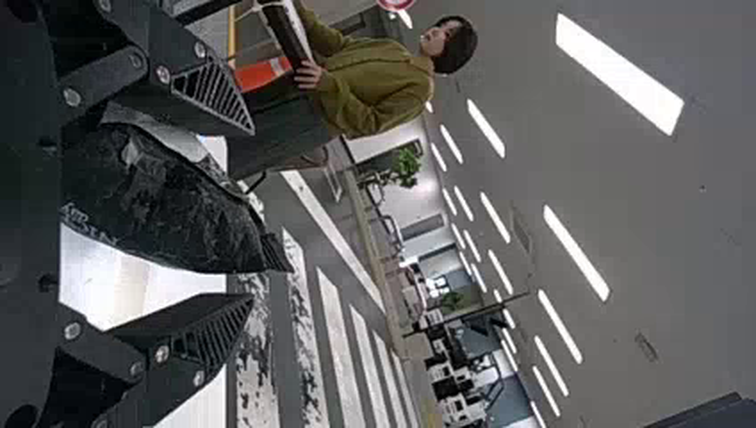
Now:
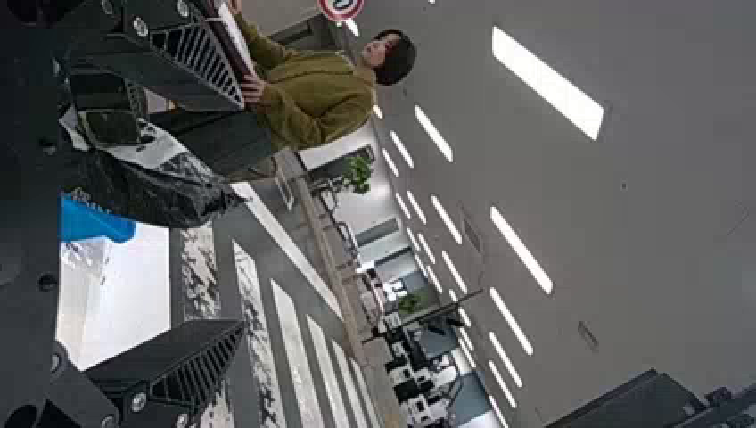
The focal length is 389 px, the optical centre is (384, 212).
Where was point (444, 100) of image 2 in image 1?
[499, 93]
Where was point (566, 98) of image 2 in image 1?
[637, 91]
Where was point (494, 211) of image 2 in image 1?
[547, 210]
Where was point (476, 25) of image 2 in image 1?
[539, 14]
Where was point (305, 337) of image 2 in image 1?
[348, 327]
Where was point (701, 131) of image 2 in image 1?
out of view
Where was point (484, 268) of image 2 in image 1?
[532, 269]
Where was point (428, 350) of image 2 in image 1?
[469, 349]
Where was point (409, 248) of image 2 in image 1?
[453, 245]
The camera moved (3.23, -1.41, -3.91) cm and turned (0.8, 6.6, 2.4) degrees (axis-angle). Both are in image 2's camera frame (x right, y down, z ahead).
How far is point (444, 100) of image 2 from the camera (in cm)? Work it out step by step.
Same point in image 1: (499, 93)
Lens distortion: small
Without the rotation = (499, 93) rotated by (-0.8, -6.6, -2.4) degrees = (447, 98)
Shift in x = 447 - 444 = 3 px, too small to triangulate
Estimated depth ~ 509.3 cm
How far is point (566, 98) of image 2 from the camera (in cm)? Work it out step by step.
Same point in image 1: (637, 91)
Lens distortion: small
Without the rotation = (637, 91) rotated by (-0.8, -6.6, -2.4) degrees = (572, 95)
Shift in x = 572 - 566 = 6 px, too small to triangulate
Estimated depth ~ 258.3 cm
